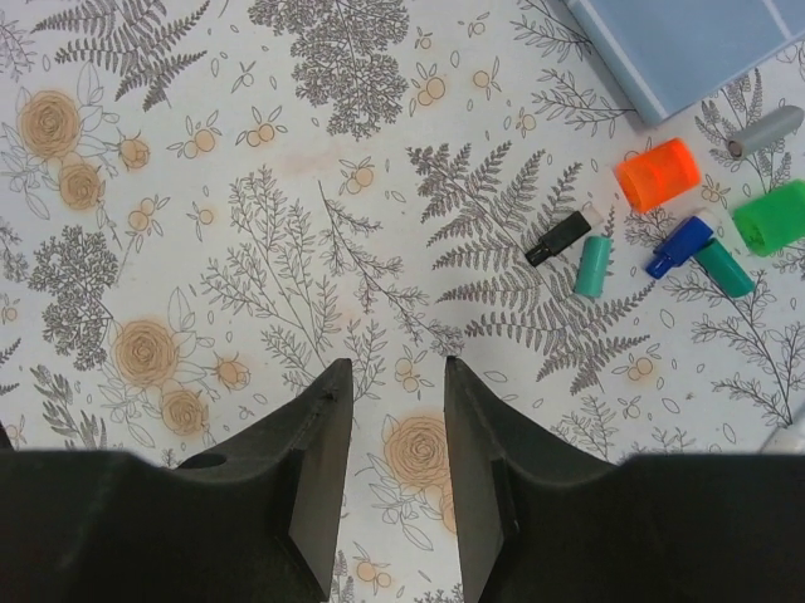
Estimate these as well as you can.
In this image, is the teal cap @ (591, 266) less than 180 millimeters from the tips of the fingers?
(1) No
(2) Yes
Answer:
2
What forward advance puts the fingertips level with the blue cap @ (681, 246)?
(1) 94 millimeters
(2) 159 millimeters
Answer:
1
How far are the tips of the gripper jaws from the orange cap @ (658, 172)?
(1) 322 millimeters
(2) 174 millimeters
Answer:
2
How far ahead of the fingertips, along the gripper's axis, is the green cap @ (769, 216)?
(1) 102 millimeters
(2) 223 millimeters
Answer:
1
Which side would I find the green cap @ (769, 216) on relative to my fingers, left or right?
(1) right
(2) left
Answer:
1
